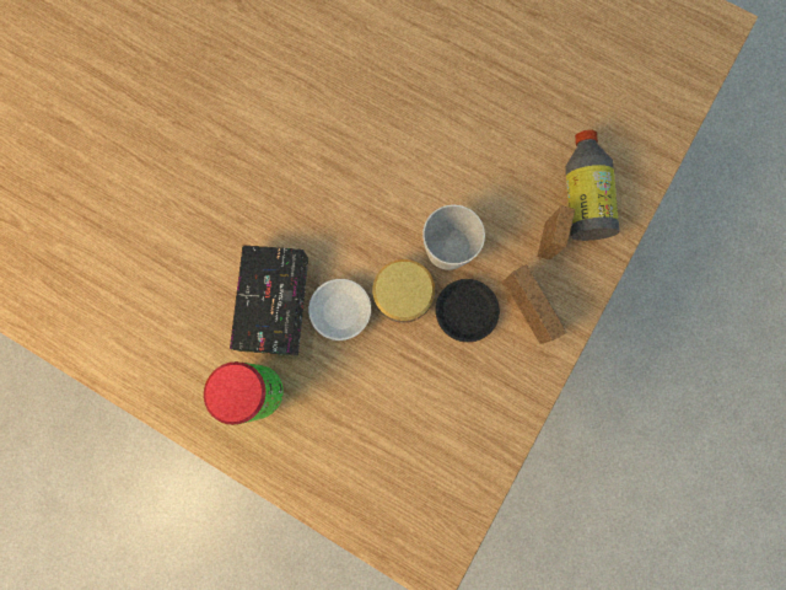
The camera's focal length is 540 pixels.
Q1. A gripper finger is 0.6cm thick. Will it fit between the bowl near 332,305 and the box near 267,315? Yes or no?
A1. yes

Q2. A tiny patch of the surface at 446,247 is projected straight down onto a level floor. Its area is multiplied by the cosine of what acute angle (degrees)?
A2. 0°

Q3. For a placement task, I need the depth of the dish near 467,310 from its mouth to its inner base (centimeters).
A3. 1.2cm

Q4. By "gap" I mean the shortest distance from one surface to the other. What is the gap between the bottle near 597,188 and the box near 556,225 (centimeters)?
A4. 0.8cm

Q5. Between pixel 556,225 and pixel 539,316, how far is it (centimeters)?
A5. 12.0cm

